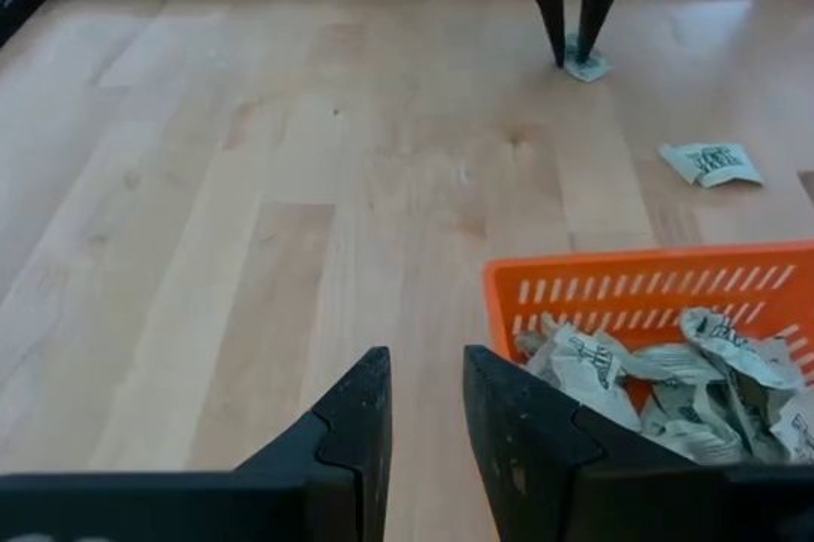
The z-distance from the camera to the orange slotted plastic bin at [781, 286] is 21.3 centimeters.
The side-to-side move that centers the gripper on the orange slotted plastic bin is 16.7 centimeters to the right.
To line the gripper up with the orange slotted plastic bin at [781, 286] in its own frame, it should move 16.7 centimeters to the right and 2.2 centimeters down.
